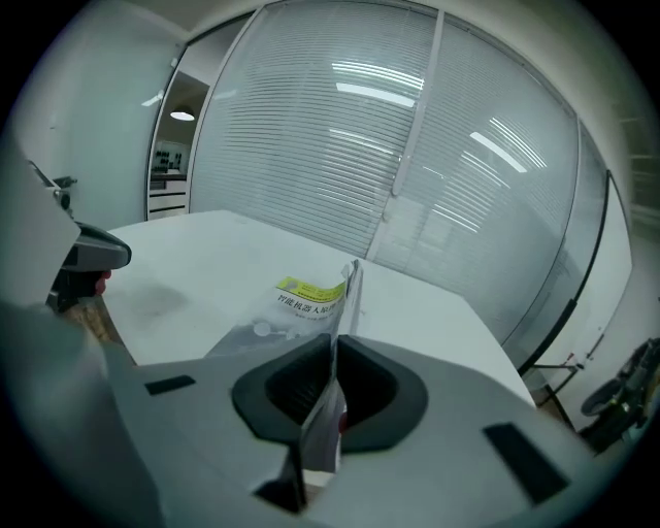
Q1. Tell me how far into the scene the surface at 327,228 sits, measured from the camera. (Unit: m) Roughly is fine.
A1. Approximately 0.62m.

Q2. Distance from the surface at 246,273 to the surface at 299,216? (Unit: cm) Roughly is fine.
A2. Approximately 39cm.

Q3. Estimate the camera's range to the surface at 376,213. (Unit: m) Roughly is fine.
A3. Approximately 0.57m.

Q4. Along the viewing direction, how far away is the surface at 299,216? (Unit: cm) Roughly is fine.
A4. Approximately 63cm.

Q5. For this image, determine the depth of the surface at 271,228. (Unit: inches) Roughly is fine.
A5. Approximately 24in.

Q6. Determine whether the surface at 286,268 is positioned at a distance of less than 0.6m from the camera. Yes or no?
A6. Yes.

